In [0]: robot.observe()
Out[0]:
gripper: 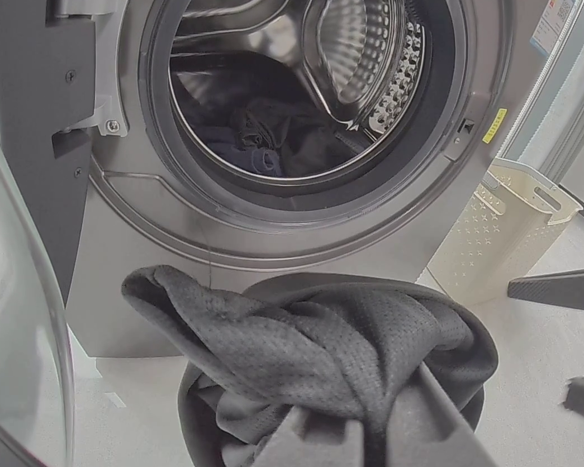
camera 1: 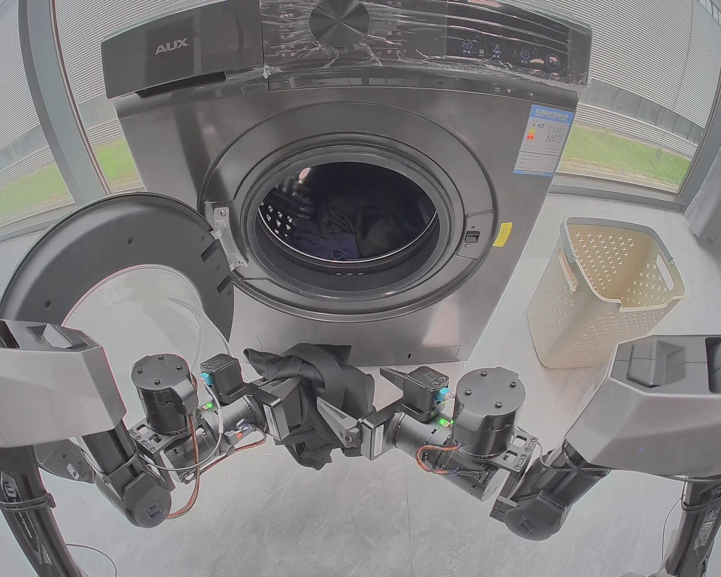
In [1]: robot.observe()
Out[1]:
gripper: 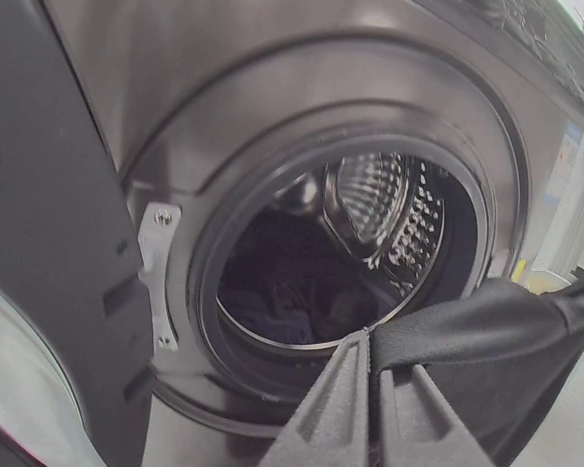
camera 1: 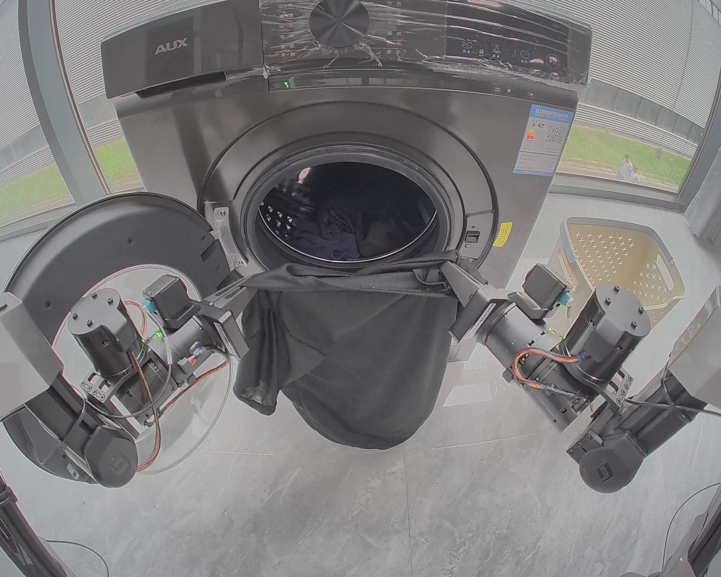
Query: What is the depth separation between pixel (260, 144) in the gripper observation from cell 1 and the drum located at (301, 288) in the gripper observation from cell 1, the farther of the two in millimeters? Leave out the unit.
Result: 274
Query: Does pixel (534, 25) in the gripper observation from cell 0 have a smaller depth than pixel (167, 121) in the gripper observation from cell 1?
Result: no
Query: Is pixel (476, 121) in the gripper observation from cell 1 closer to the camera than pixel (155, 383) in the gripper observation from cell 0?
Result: yes
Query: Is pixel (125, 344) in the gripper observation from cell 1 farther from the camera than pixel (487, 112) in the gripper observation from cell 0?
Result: no
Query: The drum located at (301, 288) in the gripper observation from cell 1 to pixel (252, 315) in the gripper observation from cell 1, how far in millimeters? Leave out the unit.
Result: 92
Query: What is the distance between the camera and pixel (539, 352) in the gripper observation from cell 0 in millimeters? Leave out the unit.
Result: 599
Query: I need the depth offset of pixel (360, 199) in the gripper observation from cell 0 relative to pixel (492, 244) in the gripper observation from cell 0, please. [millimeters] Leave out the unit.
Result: -219
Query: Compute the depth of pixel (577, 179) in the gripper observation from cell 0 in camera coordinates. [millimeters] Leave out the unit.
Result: 1476
